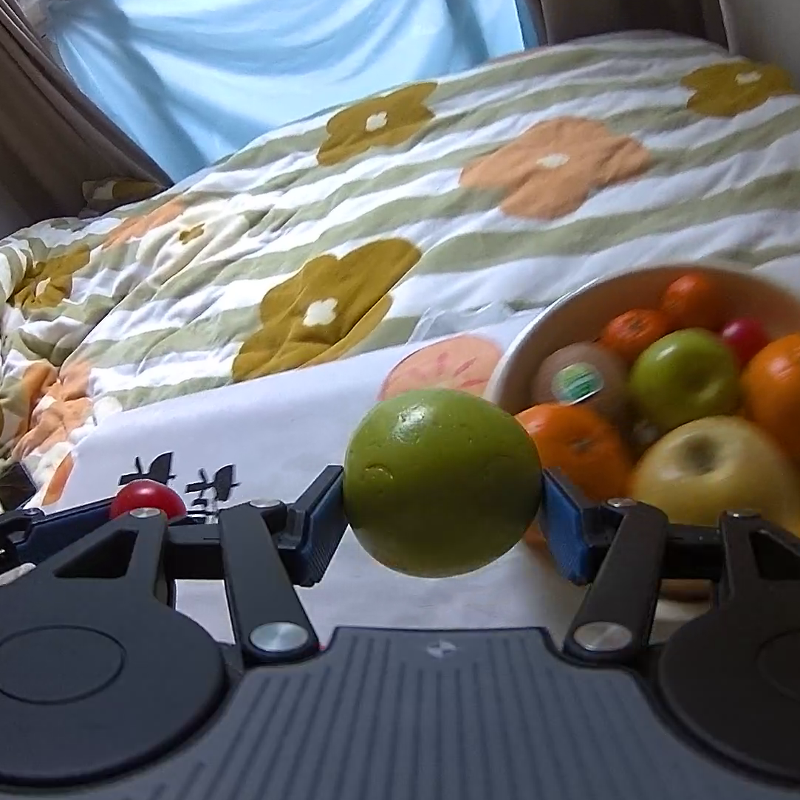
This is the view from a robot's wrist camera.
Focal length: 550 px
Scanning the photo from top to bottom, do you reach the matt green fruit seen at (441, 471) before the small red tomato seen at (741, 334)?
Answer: no
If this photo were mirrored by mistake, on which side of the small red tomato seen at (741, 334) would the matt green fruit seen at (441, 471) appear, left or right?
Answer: right
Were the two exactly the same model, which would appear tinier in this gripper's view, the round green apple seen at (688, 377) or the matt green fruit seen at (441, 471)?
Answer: the round green apple
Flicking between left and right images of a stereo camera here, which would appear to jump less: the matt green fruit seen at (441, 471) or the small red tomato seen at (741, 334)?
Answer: the small red tomato
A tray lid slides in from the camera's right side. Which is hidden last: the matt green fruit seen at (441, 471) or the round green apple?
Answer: the matt green fruit
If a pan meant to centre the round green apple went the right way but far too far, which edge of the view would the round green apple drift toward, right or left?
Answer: left
